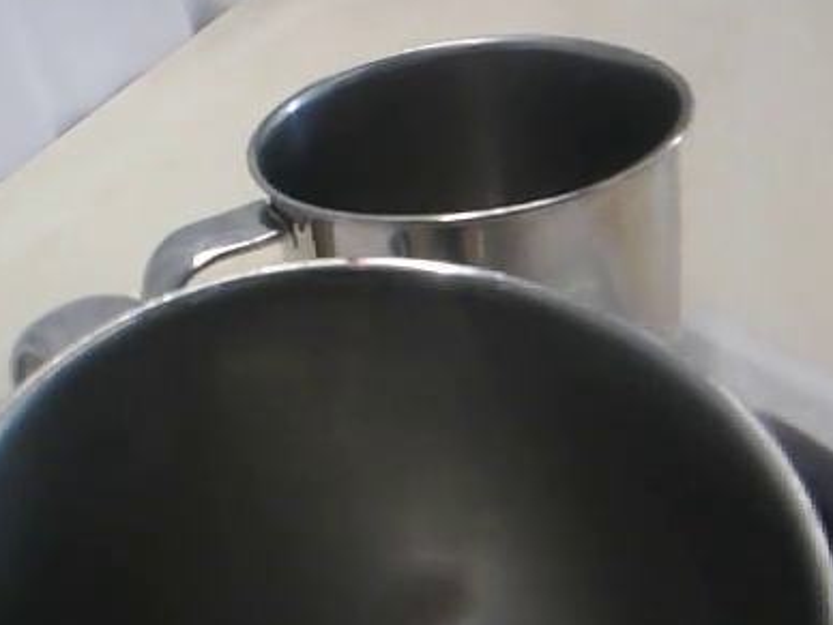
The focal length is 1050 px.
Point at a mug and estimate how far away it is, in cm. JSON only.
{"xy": [514, 153], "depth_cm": 23.9}
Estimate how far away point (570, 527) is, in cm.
11.6
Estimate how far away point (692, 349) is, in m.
0.251
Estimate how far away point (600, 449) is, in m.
0.111
